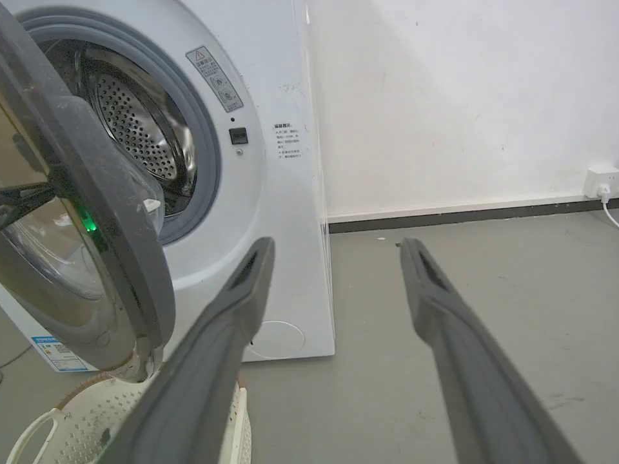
Find the distance between the perforated steel drum near (138,129) and the camera.
Options: 3392mm | 6913mm | 1665mm | 817mm
817mm
How far is the white socket near (603,174) from the perforated steel drum near (138,129)?
Options: 2465mm | 769mm | 1377mm | 430mm
1377mm
I need to know if the white socket near (603,174) is closer than 1500mm to the camera.
Options: No | Yes
Yes
What's the distance from my viewpoint to the surface at (467,254)?
Options: 900mm | 1781mm
900mm
Estimate the camera's range to the surface at (367,417).
Options: 290mm | 555mm
555mm
